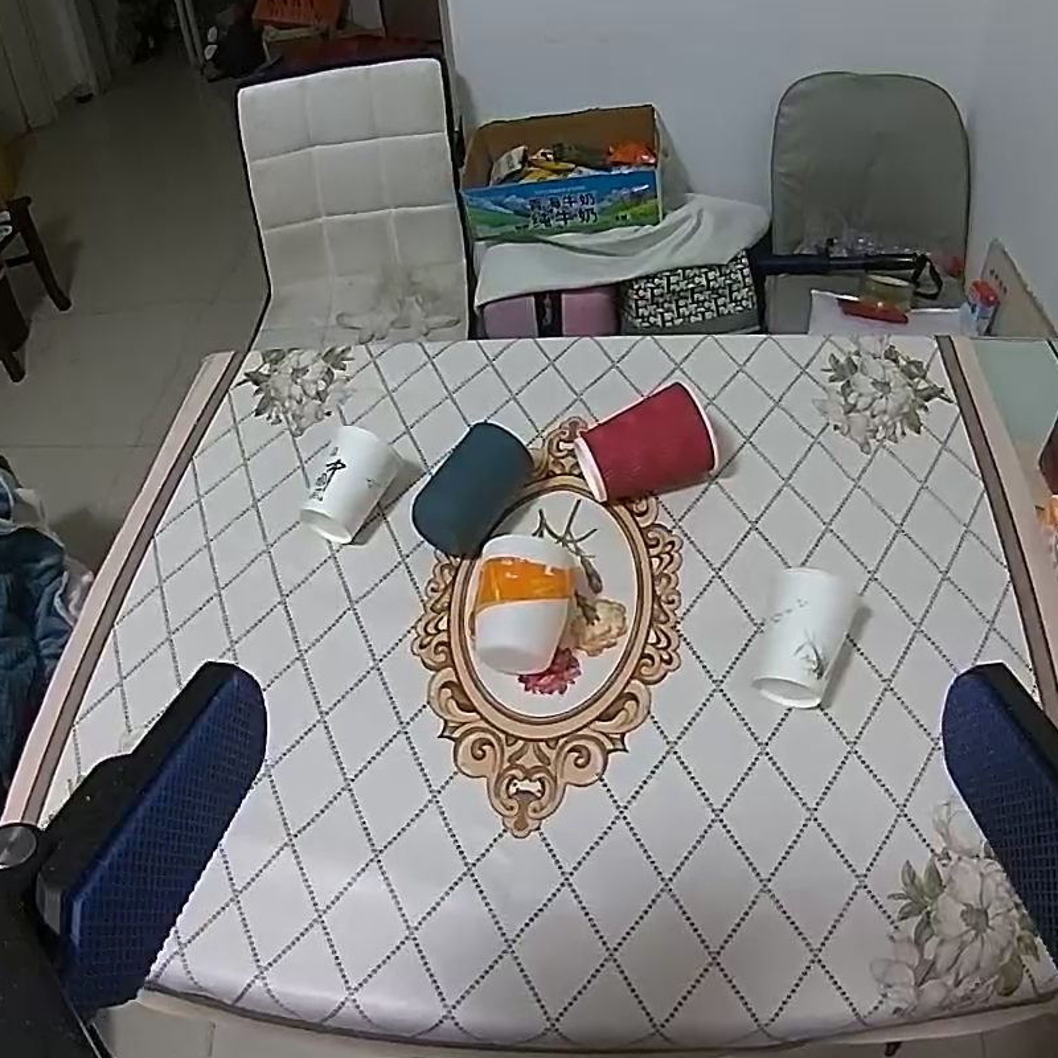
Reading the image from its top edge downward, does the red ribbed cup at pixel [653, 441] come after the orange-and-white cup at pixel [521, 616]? No.
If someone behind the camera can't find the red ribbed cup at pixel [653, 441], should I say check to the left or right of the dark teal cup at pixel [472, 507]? Right.
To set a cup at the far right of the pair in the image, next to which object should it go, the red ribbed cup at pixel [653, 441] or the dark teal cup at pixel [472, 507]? The red ribbed cup.
